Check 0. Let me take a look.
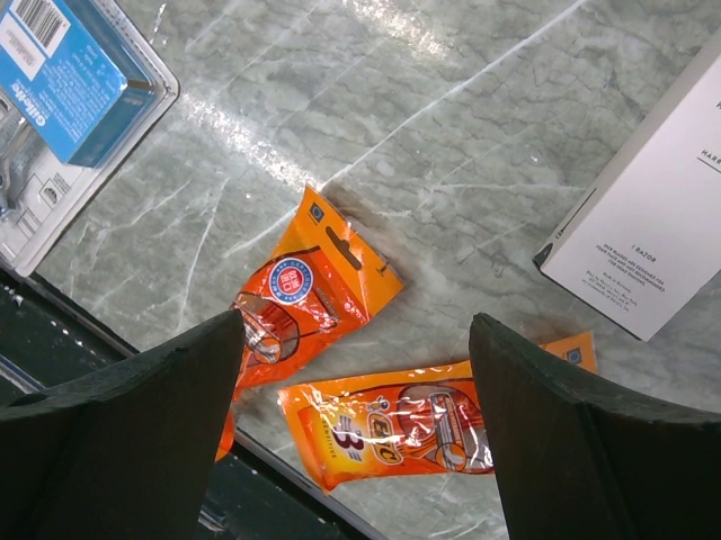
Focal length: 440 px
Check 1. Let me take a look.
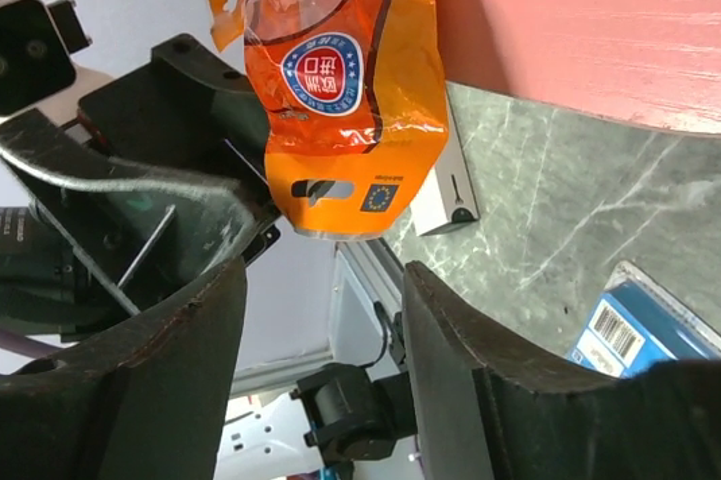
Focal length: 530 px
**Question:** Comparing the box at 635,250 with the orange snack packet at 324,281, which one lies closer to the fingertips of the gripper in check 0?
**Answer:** The orange snack packet.

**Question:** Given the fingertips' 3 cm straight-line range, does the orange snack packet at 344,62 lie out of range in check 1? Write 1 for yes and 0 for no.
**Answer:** 1

